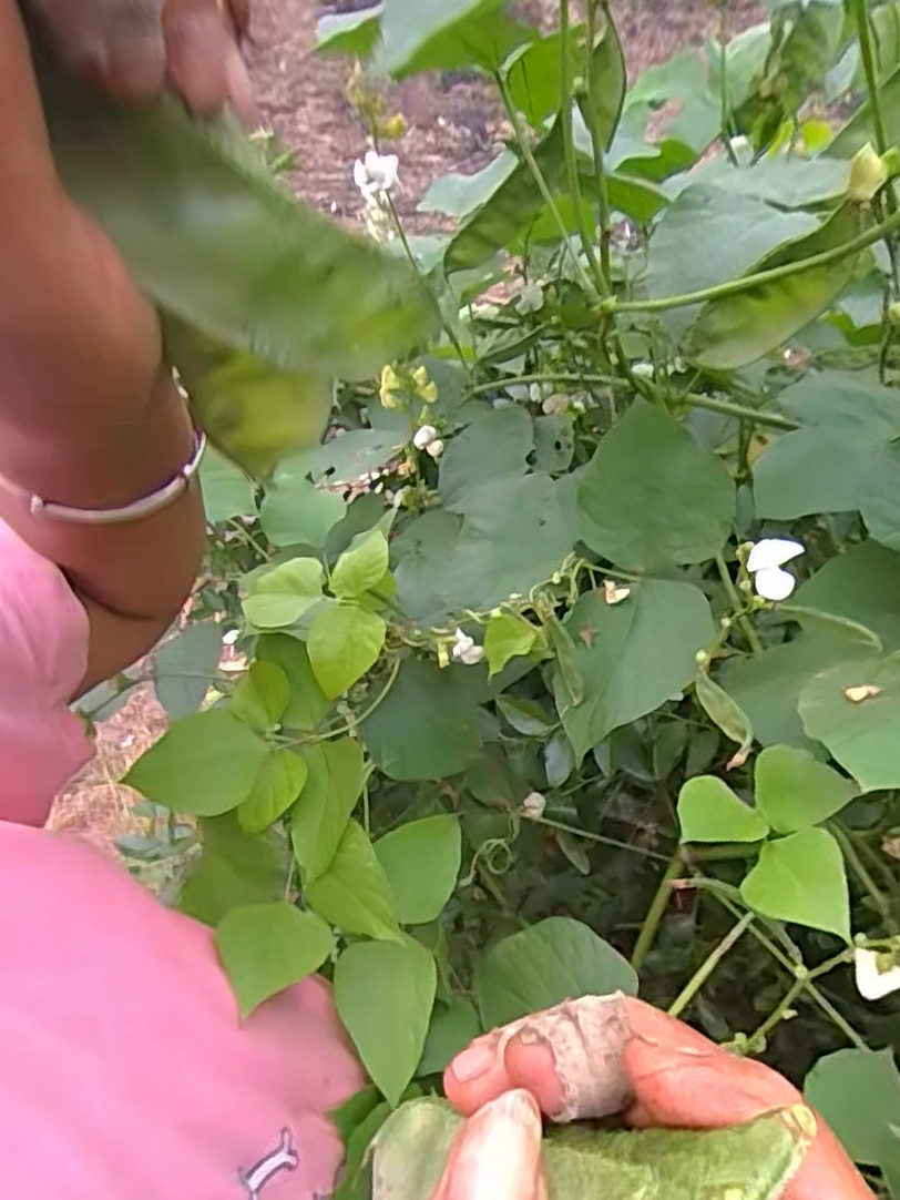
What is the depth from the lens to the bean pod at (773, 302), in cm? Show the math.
Edge pixels: (686, 360), (862, 227)
Actual size across the line of sight ≈ 8.1 cm
Size in pixels = √((862 − 686)² + (360 − 227)²) = 221 px
Focal length ≈ 700 px
Distance from the camera = focal length × actual size ÷ size in pixels = 700 × 8.1 ÷ 221 = 25.7 cm
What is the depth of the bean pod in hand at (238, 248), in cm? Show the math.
Edge pixels: (44, 81), (403, 358)
Actual size across the line of sight ≈ 9.9 cm
Size in pixels = √((403 − 44)² + (358 − 81)²) = 453 px
Distance from the camera = focal length × actual size ÷ size in pixels = 700 × 9.9 ÷ 453 = 15.3 cm
